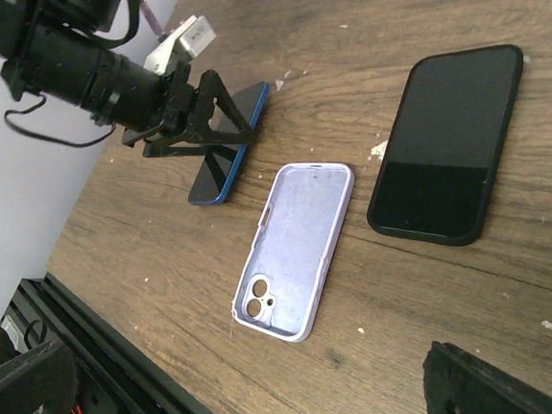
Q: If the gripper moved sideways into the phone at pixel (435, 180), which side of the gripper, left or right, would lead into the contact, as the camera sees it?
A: Right
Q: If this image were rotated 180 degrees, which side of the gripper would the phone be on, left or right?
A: Left
